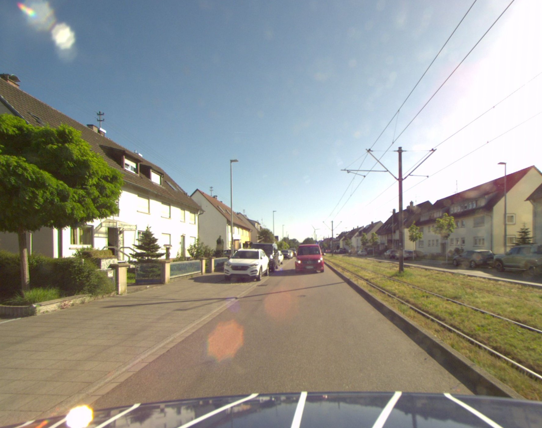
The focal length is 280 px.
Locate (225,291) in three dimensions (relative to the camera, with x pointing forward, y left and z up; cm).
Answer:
(1140, 181, -322)

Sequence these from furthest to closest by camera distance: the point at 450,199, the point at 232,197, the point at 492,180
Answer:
the point at 450,199
the point at 492,180
the point at 232,197

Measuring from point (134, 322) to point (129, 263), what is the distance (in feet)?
39.4

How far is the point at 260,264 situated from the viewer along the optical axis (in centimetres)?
1431

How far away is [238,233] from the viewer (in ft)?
165

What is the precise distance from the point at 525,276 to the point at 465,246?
86.7 feet

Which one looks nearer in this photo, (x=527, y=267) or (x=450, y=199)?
(x=527, y=267)

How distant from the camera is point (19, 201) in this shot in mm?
6377

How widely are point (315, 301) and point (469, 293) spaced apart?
17.1 feet

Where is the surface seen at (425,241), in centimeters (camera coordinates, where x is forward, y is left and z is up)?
(4990, -2987, -528)

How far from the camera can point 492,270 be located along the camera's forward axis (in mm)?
17481

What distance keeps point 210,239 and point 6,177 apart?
1508 inches

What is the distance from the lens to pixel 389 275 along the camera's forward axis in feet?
50.0

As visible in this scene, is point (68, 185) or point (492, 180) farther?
point (492, 180)

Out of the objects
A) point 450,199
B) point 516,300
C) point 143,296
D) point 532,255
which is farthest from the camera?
point 450,199

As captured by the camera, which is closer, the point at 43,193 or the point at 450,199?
the point at 43,193

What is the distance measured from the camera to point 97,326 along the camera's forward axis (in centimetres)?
630

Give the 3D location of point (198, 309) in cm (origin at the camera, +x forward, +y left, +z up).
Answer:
(802, 202, -278)

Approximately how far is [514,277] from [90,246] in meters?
23.8

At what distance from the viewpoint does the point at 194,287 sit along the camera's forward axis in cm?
1238

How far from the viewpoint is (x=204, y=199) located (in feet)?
147

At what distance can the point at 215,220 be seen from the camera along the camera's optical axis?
44.3 meters

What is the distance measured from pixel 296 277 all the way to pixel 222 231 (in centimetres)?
2889
